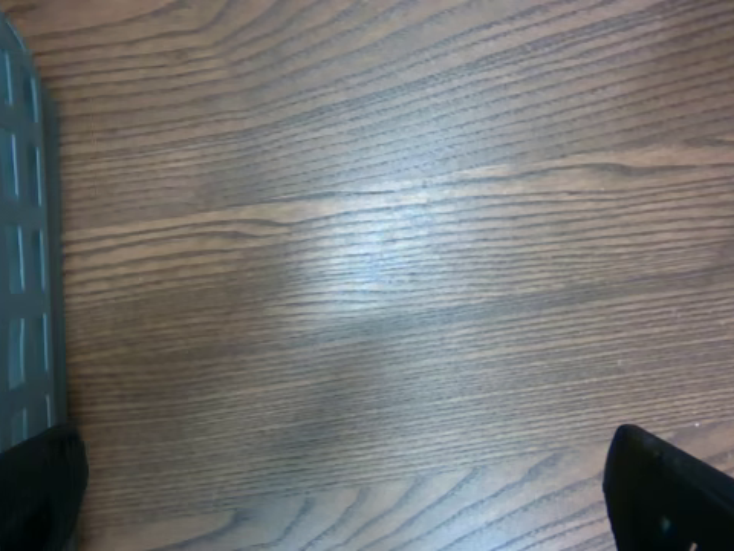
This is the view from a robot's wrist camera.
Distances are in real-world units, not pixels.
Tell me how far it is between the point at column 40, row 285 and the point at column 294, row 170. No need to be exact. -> 14 cm
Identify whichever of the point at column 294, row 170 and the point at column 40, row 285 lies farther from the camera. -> The point at column 294, row 170
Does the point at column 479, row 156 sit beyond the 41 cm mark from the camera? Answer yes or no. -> No
